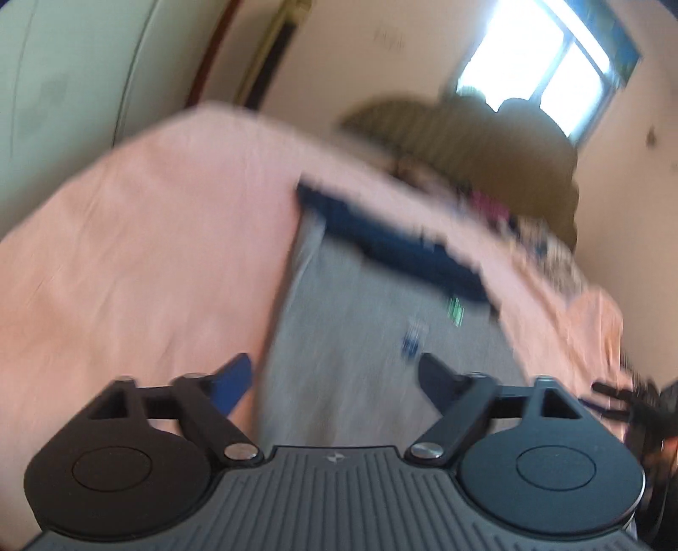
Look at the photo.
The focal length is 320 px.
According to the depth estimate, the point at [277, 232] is 41.0 cm from the camera.
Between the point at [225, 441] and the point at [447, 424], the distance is 5.4 cm.
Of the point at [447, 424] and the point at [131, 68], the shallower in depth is the point at [447, 424].
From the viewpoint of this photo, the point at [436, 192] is 124.6 cm away.
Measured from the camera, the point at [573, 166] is 155.5 cm away.
